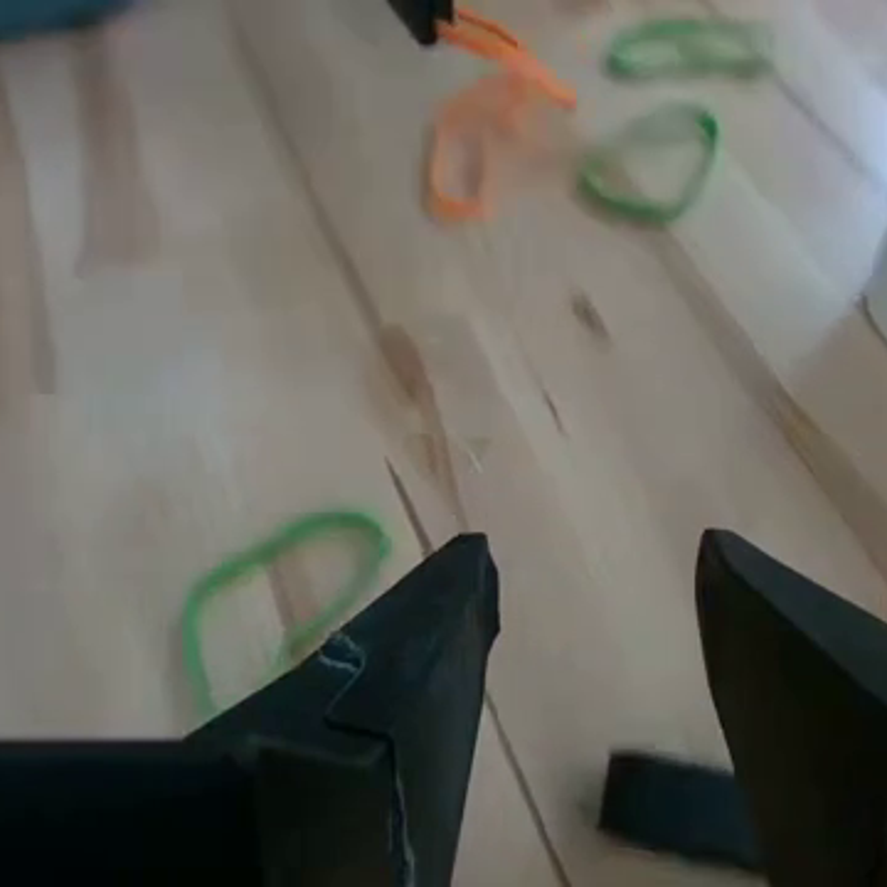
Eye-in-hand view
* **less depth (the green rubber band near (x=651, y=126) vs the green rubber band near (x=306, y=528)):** The green rubber band near (x=306, y=528)
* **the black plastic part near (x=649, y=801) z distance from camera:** 7 inches
